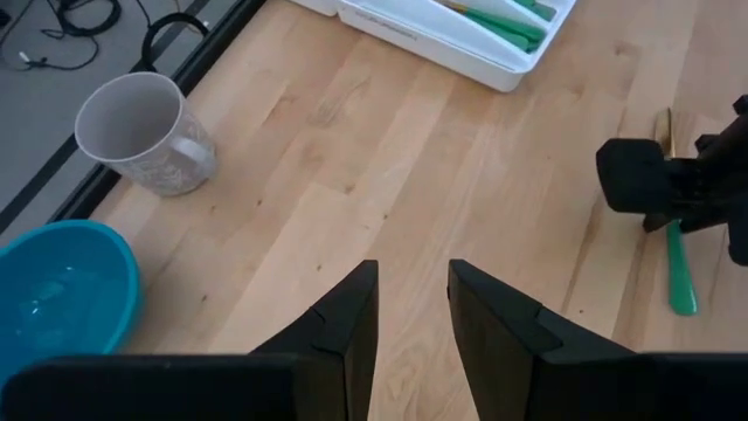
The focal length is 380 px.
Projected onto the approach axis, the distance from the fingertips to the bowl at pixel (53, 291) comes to 213 mm.
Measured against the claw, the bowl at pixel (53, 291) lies left.
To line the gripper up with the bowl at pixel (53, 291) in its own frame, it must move 136 mm down.
